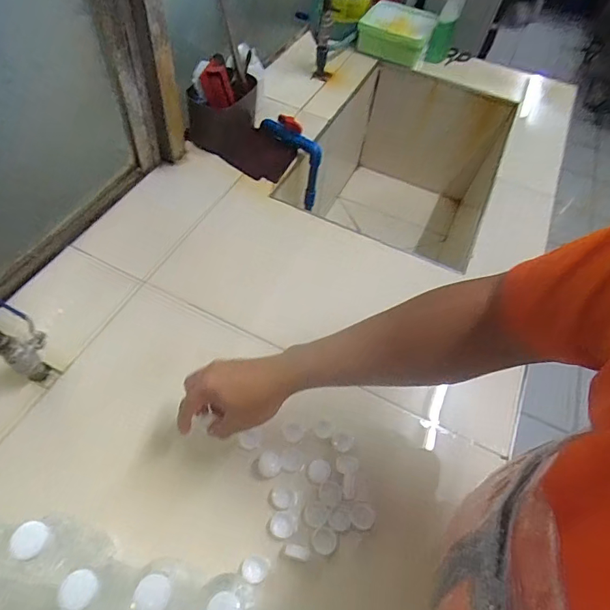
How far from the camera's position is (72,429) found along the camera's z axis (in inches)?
22.26

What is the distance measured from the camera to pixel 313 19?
1.264m

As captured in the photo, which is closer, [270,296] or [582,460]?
[582,460]

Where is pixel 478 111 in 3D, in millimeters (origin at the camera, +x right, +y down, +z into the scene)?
(574, -641, 1437)

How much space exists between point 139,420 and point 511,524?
0.461 metres

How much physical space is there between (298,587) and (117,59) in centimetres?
80.3

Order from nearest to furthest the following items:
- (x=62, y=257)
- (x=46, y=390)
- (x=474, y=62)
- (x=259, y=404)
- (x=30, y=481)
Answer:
(x=259, y=404)
(x=30, y=481)
(x=46, y=390)
(x=62, y=257)
(x=474, y=62)

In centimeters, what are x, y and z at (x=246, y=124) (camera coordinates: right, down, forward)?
(-13.2, -41.0, 95.5)

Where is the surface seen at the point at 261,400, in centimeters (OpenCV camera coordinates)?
(-4.7, 10.2, 46.7)

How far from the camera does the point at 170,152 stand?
891 mm

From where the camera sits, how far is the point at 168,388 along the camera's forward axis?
2.036 feet

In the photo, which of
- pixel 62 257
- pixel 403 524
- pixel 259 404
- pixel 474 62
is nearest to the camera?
pixel 259 404

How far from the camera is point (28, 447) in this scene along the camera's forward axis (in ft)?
1.777

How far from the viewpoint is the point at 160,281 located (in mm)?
816

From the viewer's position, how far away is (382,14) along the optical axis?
4.650ft

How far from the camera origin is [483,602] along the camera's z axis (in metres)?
0.314

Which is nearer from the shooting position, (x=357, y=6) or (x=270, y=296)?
(x=270, y=296)

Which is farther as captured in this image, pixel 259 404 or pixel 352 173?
pixel 352 173

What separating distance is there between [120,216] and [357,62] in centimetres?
91.5

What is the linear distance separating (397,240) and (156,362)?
3.672ft

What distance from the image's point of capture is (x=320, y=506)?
548 millimetres

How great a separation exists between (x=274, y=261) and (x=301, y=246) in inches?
2.40

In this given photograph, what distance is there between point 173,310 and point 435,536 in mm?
514
